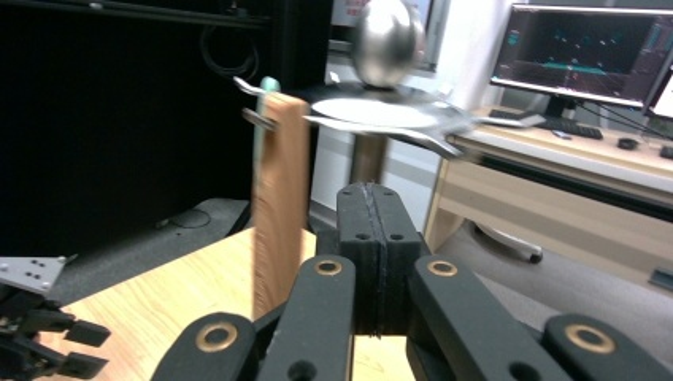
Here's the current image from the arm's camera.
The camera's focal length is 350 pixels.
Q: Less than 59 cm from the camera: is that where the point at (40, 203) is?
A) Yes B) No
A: B
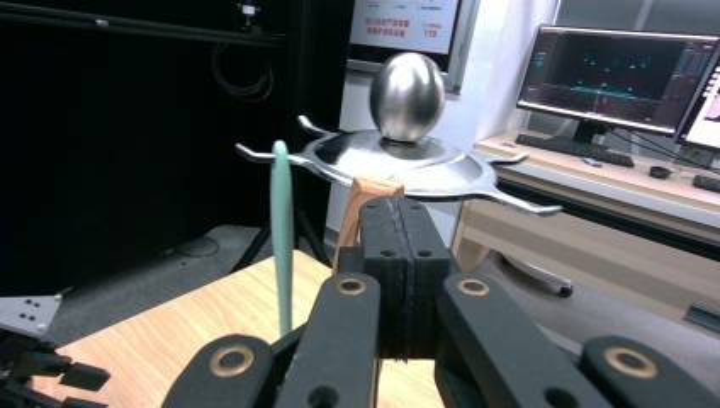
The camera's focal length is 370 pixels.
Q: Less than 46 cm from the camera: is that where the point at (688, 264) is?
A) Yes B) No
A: B
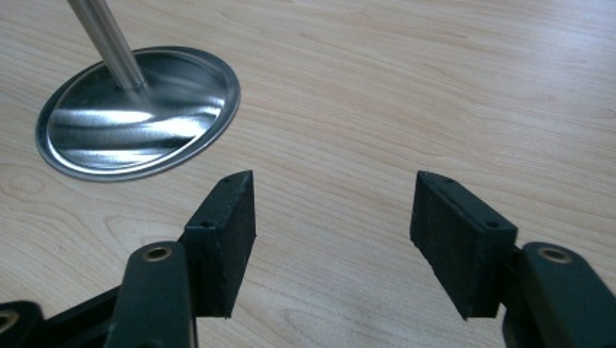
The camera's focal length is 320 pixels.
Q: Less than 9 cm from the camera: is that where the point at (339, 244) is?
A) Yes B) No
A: B
